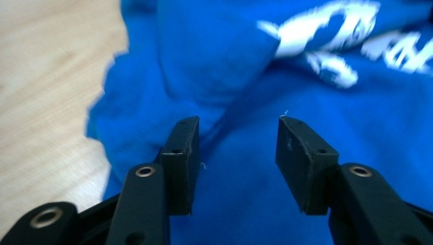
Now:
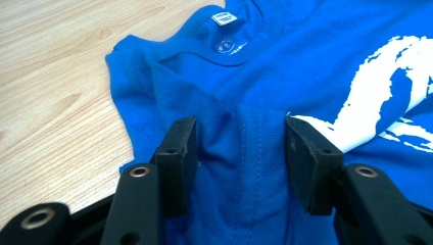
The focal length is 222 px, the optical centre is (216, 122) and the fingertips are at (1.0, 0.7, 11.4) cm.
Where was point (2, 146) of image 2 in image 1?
[3, 97]
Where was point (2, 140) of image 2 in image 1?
[3, 92]
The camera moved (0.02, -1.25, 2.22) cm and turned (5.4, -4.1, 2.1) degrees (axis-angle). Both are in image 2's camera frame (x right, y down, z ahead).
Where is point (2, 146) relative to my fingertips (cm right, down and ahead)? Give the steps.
In image 1: (3, 97)
Lens distortion: small
Without the rotation = (3, 97) rotated by (-5.4, 4.1, -2.1) degrees = (32, 126)
Parallax in x = 32 - 2 = 30 px
Pixels from centre = 32 - 216 = -184 px
Depth = (focal length * move right - pixels from centre * move ahead) / parallax = (222 * 0.02 - (-184) * 2.22) / 30 = (4.44 - (-408.48)) / 30 = 412.92 / 30 = 13.8 cm
Right of the camera = (x - centre x) * depth / focal length = (2 - 216) * 13.8 / 222 = -13.3 cm
Down from the camera = (y - centre y) * depth / focal length = (146 - 122) * 13.8 / 222 = 1.5 cm
From the fingertips = (right, down, depth) - fingertips = (-13.3, 1.5, 13.8) - (1.0, 0.7, 11.4) = (-14.3, 0.8, 2.4) cm
Is that point where the fingertips would close? no
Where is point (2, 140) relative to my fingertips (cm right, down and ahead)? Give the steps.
In image 1: (3, 92)
Lens distortion: small
Without the rotation = (3, 92) rotated by (-5.4, 4.1, -2.1) degrees = (32, 121)
Parallax in x = 32 - 2 = 30 px
Pixels from centre = 32 - 216 = -184 px
Depth = (focal length * move right - pixels from centre * move ahead) / parallax = (222 * 0.02 - (-184) * 2.22) / 30 = (4.44 - (-408.48)) / 30 = 412.92 / 30 = 13.8 cm
Right of the camera = (x - centre x) * depth / focal length = (2 - 216) * 13.8 / 222 = -13.3 cm
Down from the camera = (y - centre y) * depth / focal length = (140 - 122) * 13.8 / 222 = 1.1 cm
From the fingertips = (right, down, depth) - fingertips = (-13.3, 1.1, 13.8) - (1.0, 0.7, 11.4) = (-14.3, 0.4, 2.4) cm
Is that point where the fingertips would close? no
